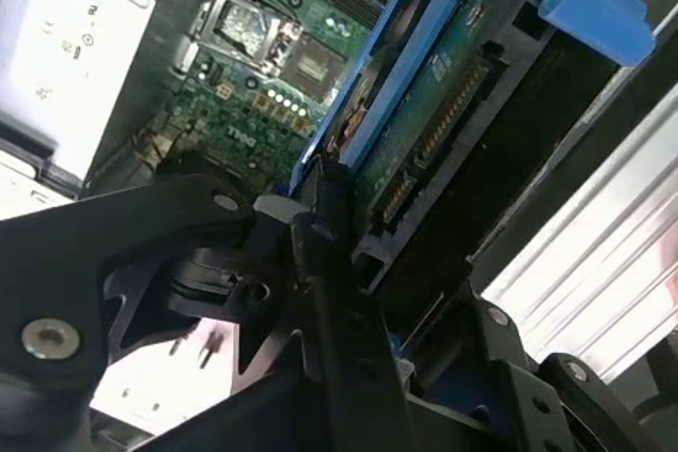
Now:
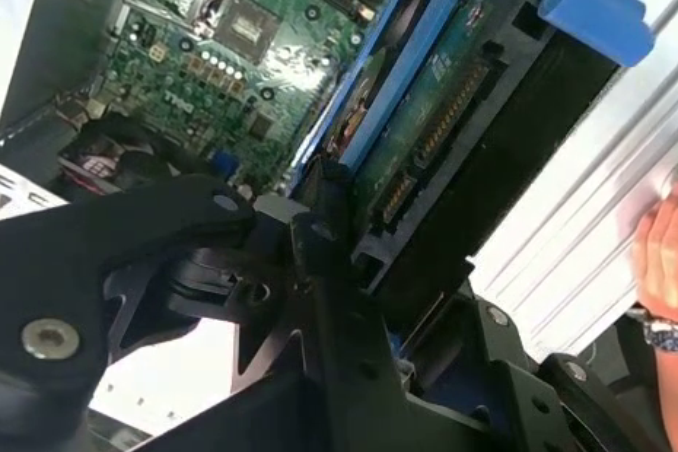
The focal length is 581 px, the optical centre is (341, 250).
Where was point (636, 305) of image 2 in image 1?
[677, 329]
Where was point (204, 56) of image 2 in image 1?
[270, 94]
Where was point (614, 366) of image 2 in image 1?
[645, 385]
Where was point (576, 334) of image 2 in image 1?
[618, 356]
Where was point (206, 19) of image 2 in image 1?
[273, 59]
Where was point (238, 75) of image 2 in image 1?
[302, 111]
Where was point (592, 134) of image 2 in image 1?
[641, 168]
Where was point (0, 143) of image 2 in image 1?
[87, 186]
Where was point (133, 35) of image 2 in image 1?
[201, 74]
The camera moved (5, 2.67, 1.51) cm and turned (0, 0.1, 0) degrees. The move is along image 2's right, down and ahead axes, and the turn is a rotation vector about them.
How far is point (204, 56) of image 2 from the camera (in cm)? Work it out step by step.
Same point in image 1: (270, 94)
Lens distortion: small
With the camera's turn undone = (270, 94) rotated by (0, -0.1, 0) degrees = (269, 94)
Shift in x = 269 - 204 = 65 px
Pixels from centre = 269 - 341 = -72 px
Depth = (focal length * move right - pixels from centre * move ahead) / shift = (581 * 5 - (-72) * 1.51) / 65 = (2905 - (-108.72)) / 65 = 3013.72 / 65 = 46.4 cm
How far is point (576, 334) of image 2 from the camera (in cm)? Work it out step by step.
Same point in image 1: (618, 356)
Lens distortion: small
With the camera's turn undone = (618, 356) rotated by (0, -0.1, 0) degrees = (617, 356)
Shift in x = 617 - 576 = 41 px
Pixels from centre = 617 - 341 = 276 px
Depth = (focal length * move right - pixels from centre * move ahead) / shift = (581 * 5 - 276 * 1.51) / 41 = (2905 - 416.76) / 41 = 2488.24 / 41 = 60.7 cm
